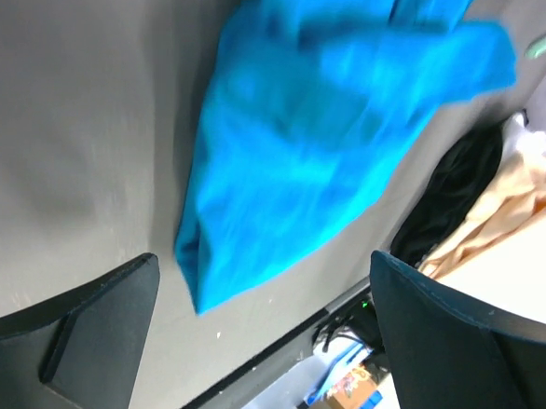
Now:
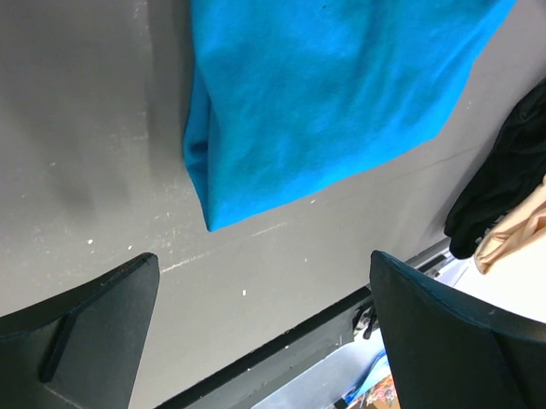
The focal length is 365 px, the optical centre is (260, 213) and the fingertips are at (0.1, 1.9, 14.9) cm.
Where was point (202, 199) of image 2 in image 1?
[191, 289]
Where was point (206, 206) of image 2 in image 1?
[195, 295]
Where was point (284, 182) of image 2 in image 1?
[257, 273]
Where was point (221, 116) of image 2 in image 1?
[211, 243]
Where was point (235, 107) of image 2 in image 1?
[222, 235]
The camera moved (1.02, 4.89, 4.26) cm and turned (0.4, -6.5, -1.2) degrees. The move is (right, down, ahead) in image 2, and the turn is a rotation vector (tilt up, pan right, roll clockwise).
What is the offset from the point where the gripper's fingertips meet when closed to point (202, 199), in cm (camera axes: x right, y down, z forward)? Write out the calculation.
In image 1: (191, 289)
Lens distortion: small
Without the rotation = (191, 289) rotated by (-0.4, 6.5, 1.2) degrees = (232, 289)
Parallax in y = 289 - 199 = 90 px
Pixels from centre = 289 - 213 = 76 px
Depth = (focal length * move down - pixels from centre * move ahead) / parallax = (365 * 4.89 - 76 * 4.26) / 90 = (1784.85 - 323.76) / 90 = 1461.09 / 90 = 16.2 cm
Right of the camera = (x - centre x) * depth / focal length = (202 - 260) * 16.2 / 365 = -2.6 cm
Down from the camera = (y - centre y) * depth / focal length = (199 - 213) * 16.2 / 365 = -0.6 cm
Offset = (right, down, depth) - fingertips = (-2.6, -0.6, 16.2) - (0.1, 1.9, 14.9) = (-2.7, -2.5, 1.3) cm
Is that point where the fingertips would close? no
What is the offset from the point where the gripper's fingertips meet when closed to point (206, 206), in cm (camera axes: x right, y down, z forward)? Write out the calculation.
In image 1: (195, 295)
Lens distortion: small
Without the rotation = (195, 295) rotated by (-0.4, 6.5, 1.2) degrees = (235, 296)
Parallax in y = 296 - 206 = 90 px
Pixels from centre = 296 - 213 = 83 px
Depth = (focal length * move down - pixels from centre * move ahead) / parallax = (365 * 4.89 - 83 * 4.26) / 90 = (1784.85 - 353.58) / 90 = 1431.27 / 90 = 15.9 cm
Right of the camera = (x - centre x) * depth / focal length = (206 - 260) * 15.9 / 365 = -2.4 cm
Down from the camera = (y - centre y) * depth / focal length = (206 - 213) * 15.9 / 365 = -0.3 cm
Offset = (right, down, depth) - fingertips = (-2.4, -0.3, 15.9) - (0.1, 1.9, 14.9) = (-2.5, -2.2, 1.0) cm
Is that point where the fingertips would close? no
